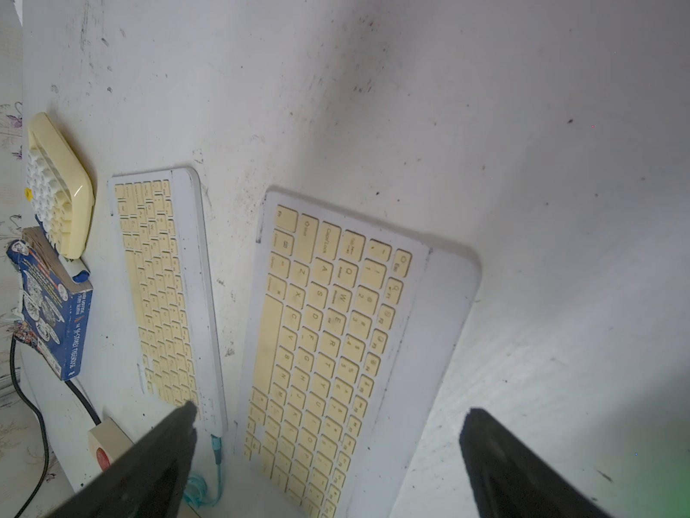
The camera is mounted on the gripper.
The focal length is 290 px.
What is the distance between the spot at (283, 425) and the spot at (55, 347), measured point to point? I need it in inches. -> 17.1 inches
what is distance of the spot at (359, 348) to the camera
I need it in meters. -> 0.198 meters
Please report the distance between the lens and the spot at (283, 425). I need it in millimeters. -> 248 millimeters
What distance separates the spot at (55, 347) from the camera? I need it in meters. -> 0.419 meters
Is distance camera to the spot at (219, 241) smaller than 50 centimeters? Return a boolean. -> True
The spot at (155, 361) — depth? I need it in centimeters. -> 32.6 centimeters
